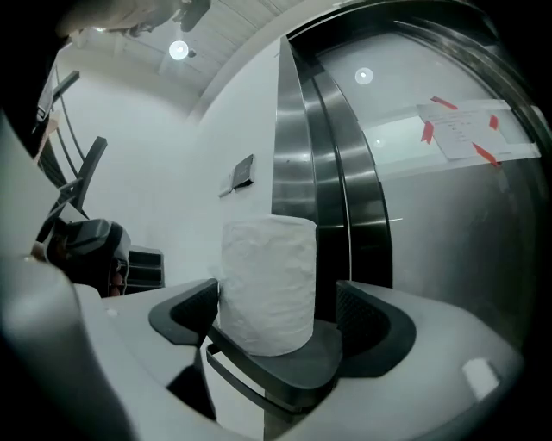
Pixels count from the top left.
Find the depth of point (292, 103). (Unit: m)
0.233 m

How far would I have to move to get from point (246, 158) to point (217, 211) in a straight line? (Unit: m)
0.216 m

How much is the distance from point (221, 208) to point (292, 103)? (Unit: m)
0.383 m

